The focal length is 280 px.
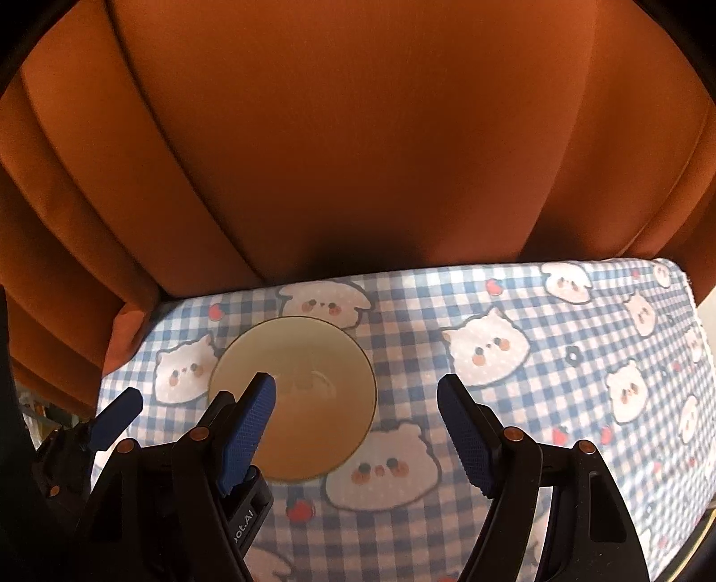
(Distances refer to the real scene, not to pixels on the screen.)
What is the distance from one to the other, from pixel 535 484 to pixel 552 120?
0.910 feet

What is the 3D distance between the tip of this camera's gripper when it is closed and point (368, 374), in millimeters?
60

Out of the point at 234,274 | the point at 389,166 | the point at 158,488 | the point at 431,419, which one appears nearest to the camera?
the point at 158,488

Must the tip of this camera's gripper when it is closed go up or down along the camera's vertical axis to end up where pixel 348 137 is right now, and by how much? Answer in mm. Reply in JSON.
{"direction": "up", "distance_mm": 162}

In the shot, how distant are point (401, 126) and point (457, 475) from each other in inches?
11.49

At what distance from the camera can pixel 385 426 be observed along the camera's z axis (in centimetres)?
23.2

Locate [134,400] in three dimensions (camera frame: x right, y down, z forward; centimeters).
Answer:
(-14.2, 6.0, 12.7)

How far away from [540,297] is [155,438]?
0.492 m

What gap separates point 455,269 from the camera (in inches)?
12.44

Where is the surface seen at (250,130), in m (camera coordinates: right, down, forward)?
(-0.075, -0.125, 0.156)

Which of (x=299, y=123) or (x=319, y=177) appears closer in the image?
(x=299, y=123)

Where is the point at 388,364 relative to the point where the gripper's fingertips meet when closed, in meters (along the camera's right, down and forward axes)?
(0.031, 0.019, 0.136)

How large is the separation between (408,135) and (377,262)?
0.158 metres

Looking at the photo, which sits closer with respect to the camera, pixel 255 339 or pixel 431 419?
pixel 255 339

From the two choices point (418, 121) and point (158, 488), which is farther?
point (418, 121)

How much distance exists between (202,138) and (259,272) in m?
0.174

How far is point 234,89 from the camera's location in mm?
125

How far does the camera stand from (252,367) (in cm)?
21.0

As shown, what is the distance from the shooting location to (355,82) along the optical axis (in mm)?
139

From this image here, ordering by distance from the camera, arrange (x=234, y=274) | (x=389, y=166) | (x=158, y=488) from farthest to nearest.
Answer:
1. (x=234, y=274)
2. (x=389, y=166)
3. (x=158, y=488)

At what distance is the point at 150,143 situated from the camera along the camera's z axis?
5.10 inches

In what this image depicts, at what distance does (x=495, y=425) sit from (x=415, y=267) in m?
0.271

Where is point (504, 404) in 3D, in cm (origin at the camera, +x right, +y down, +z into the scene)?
(14.7, 9.6, 23.3)

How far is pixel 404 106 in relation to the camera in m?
0.158

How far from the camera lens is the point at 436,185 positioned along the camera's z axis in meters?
0.227

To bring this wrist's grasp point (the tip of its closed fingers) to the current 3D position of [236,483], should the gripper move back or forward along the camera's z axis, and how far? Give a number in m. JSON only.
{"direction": "back", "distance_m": 0.061}

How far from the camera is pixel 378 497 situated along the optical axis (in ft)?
0.642
